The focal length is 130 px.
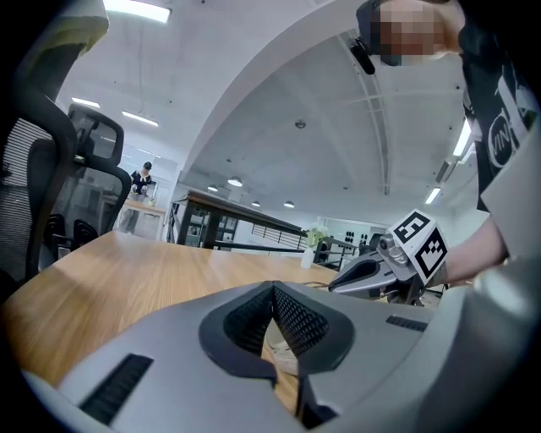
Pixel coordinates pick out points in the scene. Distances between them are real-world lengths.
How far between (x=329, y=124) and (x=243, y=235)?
7471 mm

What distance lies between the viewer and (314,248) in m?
0.76

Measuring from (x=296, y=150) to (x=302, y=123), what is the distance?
171.6 centimetres

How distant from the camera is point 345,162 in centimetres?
360.4

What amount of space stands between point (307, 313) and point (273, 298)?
4.0 centimetres

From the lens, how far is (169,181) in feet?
13.17

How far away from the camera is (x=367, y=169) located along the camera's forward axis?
3541 mm

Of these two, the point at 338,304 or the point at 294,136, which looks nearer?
the point at 338,304

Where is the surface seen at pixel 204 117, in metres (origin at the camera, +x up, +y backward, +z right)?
(2.983, -2.995, -1.990)

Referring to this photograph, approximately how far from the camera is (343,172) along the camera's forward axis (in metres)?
4.14

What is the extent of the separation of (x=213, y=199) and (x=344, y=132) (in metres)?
3.43

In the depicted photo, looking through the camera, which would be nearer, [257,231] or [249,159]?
[249,159]

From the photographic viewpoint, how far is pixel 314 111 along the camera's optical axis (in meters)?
2.23

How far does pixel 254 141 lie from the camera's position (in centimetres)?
365.4

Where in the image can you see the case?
(279, 346)

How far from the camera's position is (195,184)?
18.786ft

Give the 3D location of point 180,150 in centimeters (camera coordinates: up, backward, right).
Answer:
(238.9, -377.3, -327.2)

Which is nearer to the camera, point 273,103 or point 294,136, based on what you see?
point 273,103
